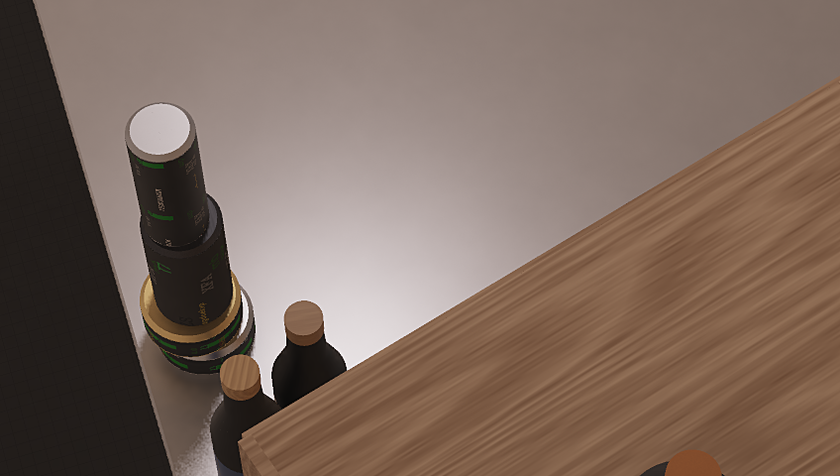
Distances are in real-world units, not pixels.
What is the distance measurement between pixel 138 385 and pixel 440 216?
93.9 centimetres

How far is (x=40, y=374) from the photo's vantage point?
3.00 metres

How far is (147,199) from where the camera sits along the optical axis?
186.0cm

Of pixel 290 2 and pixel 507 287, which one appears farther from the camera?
pixel 290 2

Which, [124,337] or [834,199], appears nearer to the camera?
[834,199]

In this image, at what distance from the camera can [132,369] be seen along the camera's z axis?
3.01 meters

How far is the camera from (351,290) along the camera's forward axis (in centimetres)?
211.6

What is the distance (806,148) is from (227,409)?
50.2 cm

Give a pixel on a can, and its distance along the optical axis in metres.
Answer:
(191, 274), 1.941 metres

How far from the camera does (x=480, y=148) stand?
218.8 centimetres

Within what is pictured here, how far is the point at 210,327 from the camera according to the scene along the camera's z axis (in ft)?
6.62

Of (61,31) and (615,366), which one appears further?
(61,31)

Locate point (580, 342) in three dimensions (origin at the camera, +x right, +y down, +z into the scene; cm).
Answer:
(10.3, 6.7, 155.0)

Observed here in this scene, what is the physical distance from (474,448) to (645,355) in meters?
0.13

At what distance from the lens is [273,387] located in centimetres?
191.7

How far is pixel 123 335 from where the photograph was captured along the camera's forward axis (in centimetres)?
303.0

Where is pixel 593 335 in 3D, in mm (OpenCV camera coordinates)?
(111, 62, 1553)

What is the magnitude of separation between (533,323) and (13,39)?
183.5cm
